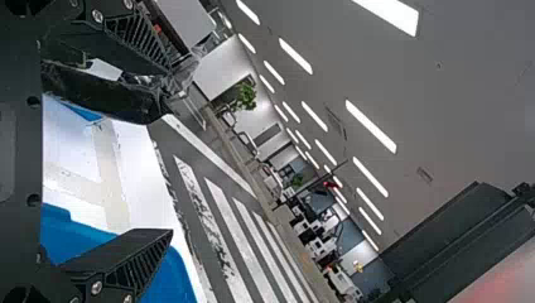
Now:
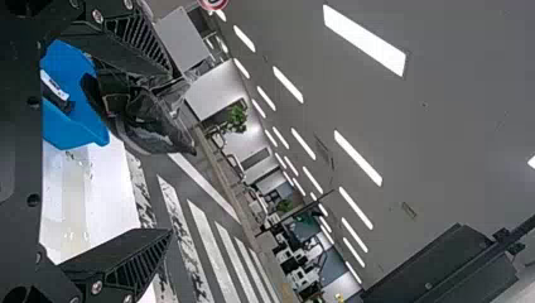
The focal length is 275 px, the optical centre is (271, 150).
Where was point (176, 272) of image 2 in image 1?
[200, 244]
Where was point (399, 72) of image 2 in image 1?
[411, 32]
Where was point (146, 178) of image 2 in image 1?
[164, 158]
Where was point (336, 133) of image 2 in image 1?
[347, 103]
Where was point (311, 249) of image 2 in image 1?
[327, 220]
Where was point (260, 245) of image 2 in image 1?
[277, 218]
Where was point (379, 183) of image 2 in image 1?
[393, 151]
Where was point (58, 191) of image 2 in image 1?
[93, 157]
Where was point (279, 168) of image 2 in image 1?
[291, 143]
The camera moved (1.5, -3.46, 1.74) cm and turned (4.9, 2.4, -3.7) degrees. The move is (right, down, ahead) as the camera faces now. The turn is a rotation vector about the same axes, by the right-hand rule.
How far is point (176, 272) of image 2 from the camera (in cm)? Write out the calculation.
Match in image 1: (200, 244)
Lens distortion: small
Corrected for the turn = (200, 244) rotated by (-4.9, -2.4, 3.7) degrees = (178, 267)
Shift in y = 267 - 272 = -5 px, too small to triangulate
Depth by eye ≈ 238.2 cm
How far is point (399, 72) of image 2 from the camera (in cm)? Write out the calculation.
Match in image 1: (411, 32)
Lens distortion: small
Corrected for the turn = (411, 32) rotated by (-4.9, -2.4, 3.7) degrees = (399, 69)
Shift in y = 69 - 72 = -3 px, too small to triangulate
Depth by eye ≈ 258.3 cm
